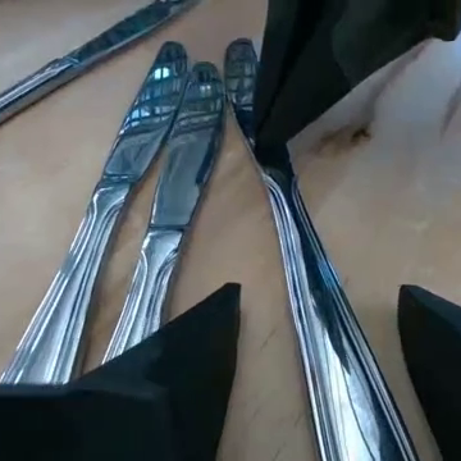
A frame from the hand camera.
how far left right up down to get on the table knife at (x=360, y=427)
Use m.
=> right: 0.009 meters, down: 0.015 meters
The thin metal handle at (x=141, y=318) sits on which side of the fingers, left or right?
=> left
